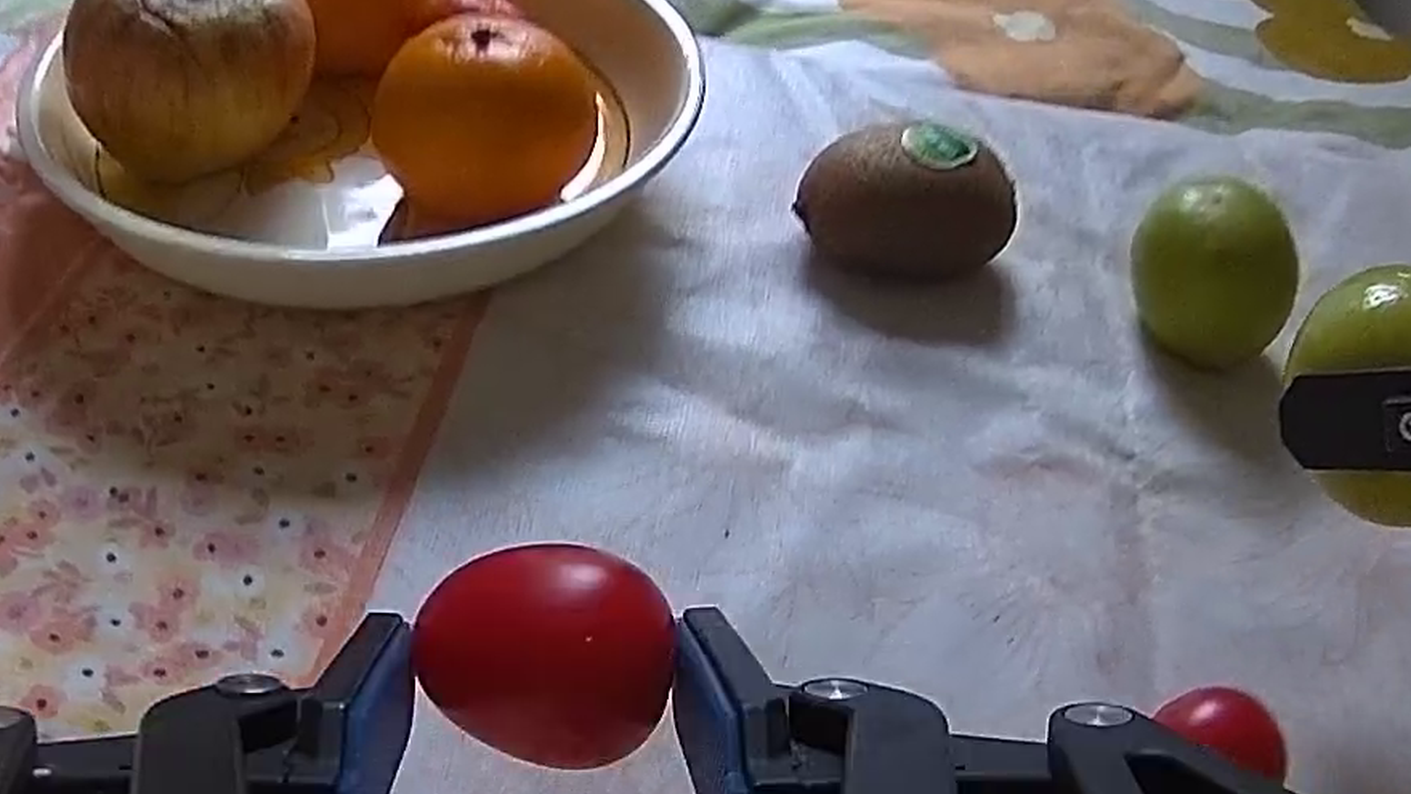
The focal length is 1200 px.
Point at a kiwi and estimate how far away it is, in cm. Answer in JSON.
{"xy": [909, 202], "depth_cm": 31.0}
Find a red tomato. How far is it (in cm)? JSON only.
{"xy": [544, 656], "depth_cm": 14.0}
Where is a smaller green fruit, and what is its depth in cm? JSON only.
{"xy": [1214, 267], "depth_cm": 29.0}
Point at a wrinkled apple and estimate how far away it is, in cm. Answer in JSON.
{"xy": [188, 58], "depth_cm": 29.0}
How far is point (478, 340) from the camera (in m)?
0.30
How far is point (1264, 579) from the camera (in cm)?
25.3
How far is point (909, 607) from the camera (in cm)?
24.7
